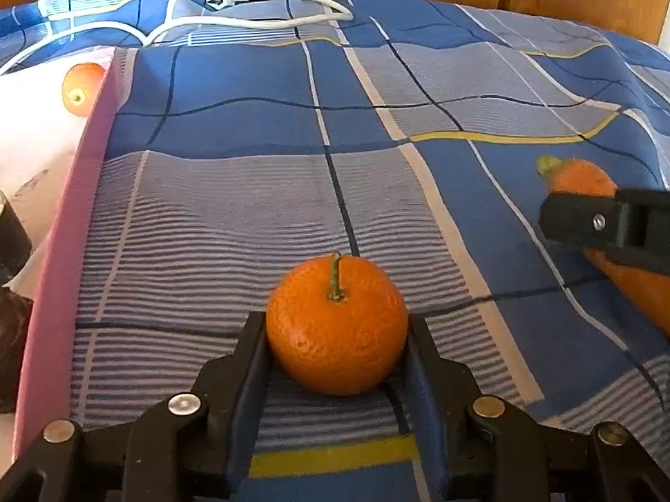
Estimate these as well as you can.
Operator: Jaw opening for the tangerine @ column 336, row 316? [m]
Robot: about 0.036 metres
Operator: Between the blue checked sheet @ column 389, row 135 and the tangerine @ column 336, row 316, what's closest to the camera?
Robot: the tangerine
